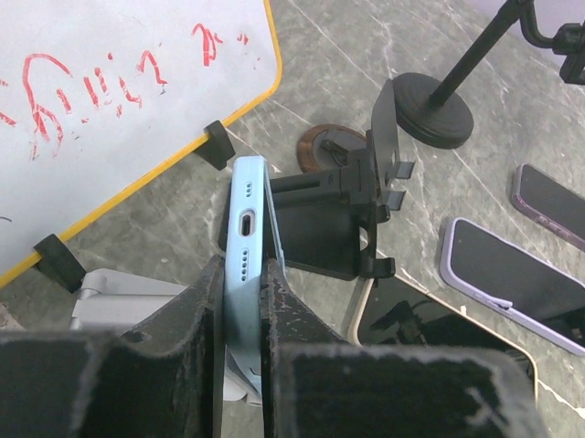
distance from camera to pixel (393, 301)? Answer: 31.0 centimetres
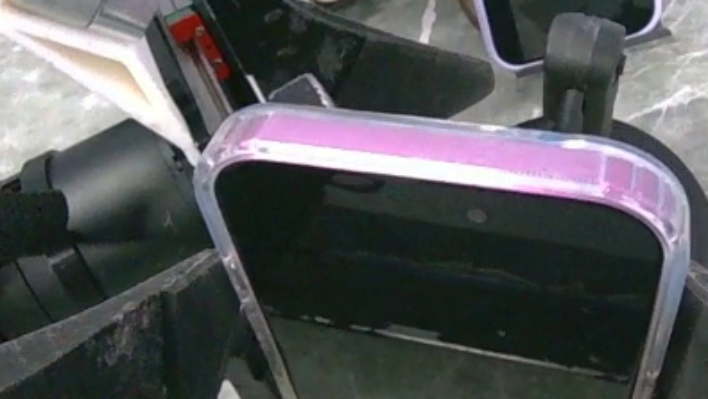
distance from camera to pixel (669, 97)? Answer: 32.1 centimetres
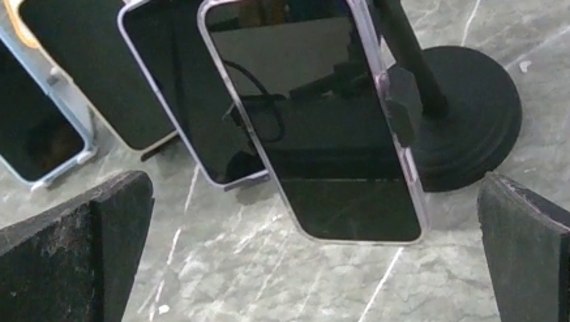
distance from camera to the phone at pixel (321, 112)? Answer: 25.7 centimetres
